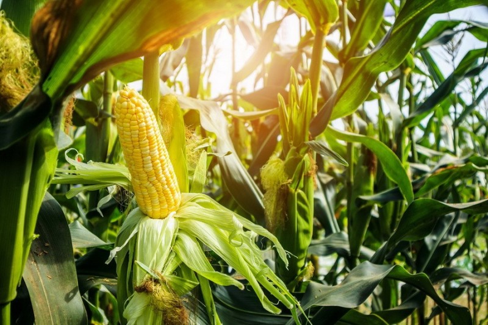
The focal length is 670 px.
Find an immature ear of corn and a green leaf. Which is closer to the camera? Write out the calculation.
Immature ear of corn: at (292, 182), depth ≈ 108.4 cm
Green leaf: at (53, 270), depth ≈ 82.4 cm
Comparison: 82.4 < 108.4
Closer: green leaf
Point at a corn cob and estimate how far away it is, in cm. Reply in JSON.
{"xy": [146, 155], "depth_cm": 79.6}
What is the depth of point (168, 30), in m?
0.754
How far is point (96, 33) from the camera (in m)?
0.719
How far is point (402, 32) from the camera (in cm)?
111.6
